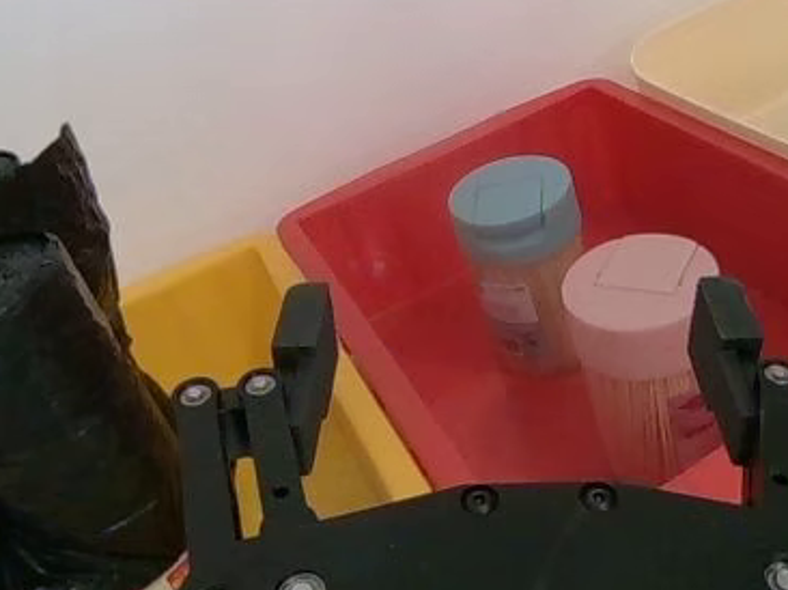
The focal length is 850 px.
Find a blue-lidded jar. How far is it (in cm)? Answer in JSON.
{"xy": [517, 218], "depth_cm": 33.4}
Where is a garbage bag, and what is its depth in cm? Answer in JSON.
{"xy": [1, 356], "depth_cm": 18.4}
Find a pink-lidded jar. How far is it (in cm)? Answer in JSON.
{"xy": [631, 287], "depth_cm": 28.2}
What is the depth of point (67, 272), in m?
0.199
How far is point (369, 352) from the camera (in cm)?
30.4
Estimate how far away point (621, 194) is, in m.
0.482
